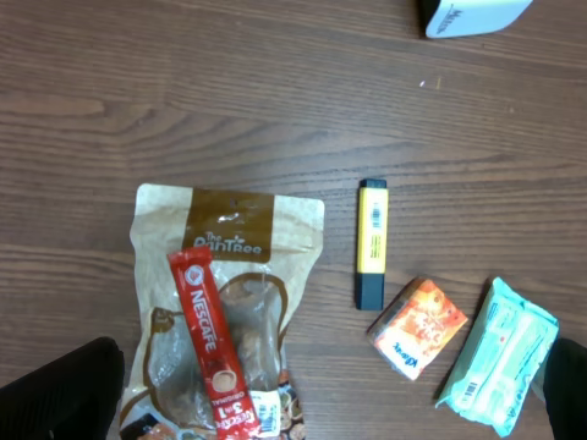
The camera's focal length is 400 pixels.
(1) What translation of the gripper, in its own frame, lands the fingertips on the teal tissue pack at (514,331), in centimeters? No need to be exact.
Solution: Right by 17 centimeters / down by 18 centimeters / forward by 21 centimeters
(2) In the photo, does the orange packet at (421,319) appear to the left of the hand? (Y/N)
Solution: N
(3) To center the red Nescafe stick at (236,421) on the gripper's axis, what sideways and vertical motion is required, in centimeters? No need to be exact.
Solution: Left by 7 centimeters / down by 20 centimeters
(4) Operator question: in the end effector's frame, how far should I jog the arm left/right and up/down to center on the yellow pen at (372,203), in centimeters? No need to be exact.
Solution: Right by 4 centimeters / down by 7 centimeters
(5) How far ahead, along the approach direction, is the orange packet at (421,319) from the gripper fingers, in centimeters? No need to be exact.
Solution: 20 centimeters
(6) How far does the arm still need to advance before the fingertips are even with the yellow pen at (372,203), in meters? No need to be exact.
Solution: 0.25 meters
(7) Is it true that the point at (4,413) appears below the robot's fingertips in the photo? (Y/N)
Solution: Y
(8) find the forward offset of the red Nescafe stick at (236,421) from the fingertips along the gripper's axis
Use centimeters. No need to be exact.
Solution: 14 centimeters
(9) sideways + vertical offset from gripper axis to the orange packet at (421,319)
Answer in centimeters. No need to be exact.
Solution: Right by 8 centimeters / down by 16 centimeters
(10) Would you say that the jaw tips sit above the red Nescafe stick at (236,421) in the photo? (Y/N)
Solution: Y
